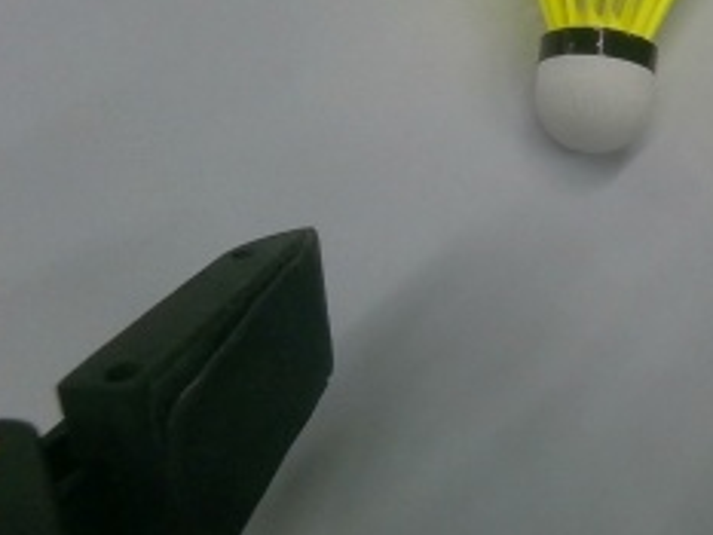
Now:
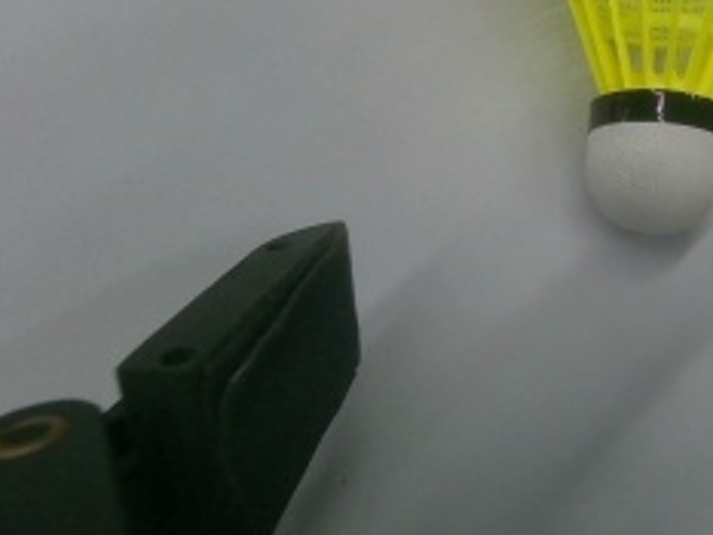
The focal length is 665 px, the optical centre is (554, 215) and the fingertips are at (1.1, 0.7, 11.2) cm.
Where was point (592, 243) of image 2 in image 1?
[538, 161]
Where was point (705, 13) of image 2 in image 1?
out of view
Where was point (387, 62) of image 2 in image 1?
out of view
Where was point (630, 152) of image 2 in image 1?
[573, 81]
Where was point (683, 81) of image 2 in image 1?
[620, 21]
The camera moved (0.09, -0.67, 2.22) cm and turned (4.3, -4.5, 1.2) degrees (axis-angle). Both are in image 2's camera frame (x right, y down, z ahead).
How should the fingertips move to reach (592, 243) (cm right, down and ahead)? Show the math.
Same point in image 1: (538, 161)
Lens distortion: small
With the camera's turn undone = (538, 161) rotated by (-4.3, 4.5, -1.2) degrees = (590, 211)
Disparity in y = 211 - 243 = -32 px
Pixels from centre = 211 - 215 = -4 px
Depth = (focal length * move down - pixels from centre * move ahead) / disparity = (665 * (-0.67) - (-4) * 2.22) / (-32) = (-445.55 - (-8.88)) / (-32) = -436.67 / (-32) = 13.6 cm
Right of the camera = (x - centre x) * depth / focal length = (592 - 554) * 13.6 / 665 = 0.8 cm
Down from the camera = (y - centre y) * depth / focal length = (243 - 215) * 13.6 / 665 = 0.6 cm
From the fingertips = (right, down, depth) - fingertips = (0.8, 0.6, 13.6) - (1.1, 0.7, 11.2) = (-0.3, -0.1, 2.4) cm
Would closing now pinch that exact spot? no
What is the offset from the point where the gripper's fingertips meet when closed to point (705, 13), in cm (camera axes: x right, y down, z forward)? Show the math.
Same point in image 1: out of view, so can't triangulate
Estimated depth ≈ 12.0 cm
Right of the camera = (x - centre x) * depth / focal length = (705 - 554) * 12.0 / 665 = 2.7 cm
Down from the camera = (y - centre y) * depth / focal length = (13 - 215) * 12.0 / 665 = -3.6 cm
From the fingertips = (right, down, depth) - fingertips = (2.7, -3.6, 12.0) - (1.1, 0.7, 11.2) = (1.6, -4.3, 0.8) cm
Would closing now pinch that exact spot? no
